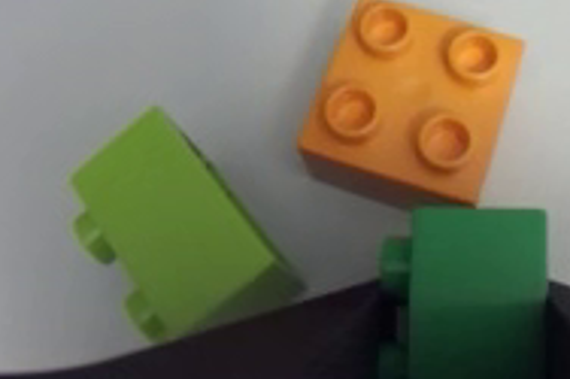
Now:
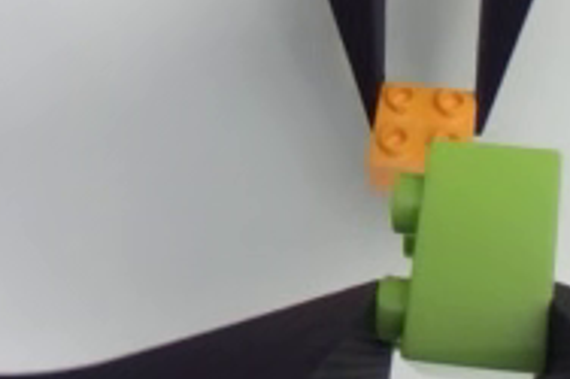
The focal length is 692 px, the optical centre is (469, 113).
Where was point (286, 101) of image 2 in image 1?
[77, 53]
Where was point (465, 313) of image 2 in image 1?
moved
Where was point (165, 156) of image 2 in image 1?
out of view
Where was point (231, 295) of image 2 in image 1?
out of view
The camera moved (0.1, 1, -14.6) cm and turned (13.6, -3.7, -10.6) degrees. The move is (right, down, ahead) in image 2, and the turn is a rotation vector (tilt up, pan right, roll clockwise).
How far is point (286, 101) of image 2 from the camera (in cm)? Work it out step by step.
Match in image 1: (77, 53)
Lens distortion: too large to triangulate
Depth by eye ≈ 28.9 cm
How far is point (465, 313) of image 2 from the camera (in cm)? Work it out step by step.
Match in image 1: it moved, so can't triangulate
Depth by eye ≈ 8.9 cm
